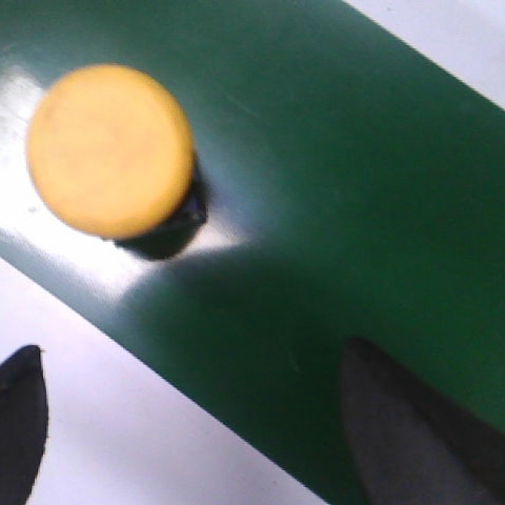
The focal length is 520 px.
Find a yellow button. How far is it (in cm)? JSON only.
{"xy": [112, 152], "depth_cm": 9.9}
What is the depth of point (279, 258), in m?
0.186
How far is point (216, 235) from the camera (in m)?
0.187
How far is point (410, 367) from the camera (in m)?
0.183
